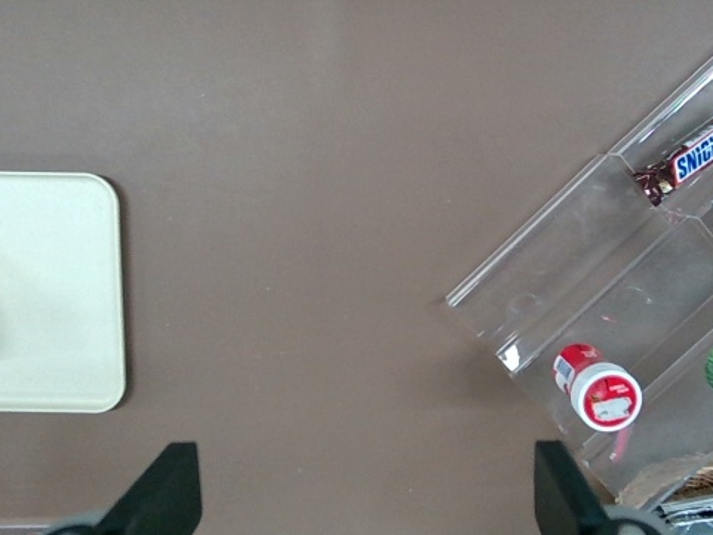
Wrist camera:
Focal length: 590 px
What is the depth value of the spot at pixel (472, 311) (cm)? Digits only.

61.8

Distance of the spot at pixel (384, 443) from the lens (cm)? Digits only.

65.1

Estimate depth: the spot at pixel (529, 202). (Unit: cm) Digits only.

59.8

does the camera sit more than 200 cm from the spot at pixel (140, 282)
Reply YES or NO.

NO

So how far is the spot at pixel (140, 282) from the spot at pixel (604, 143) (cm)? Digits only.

50.8

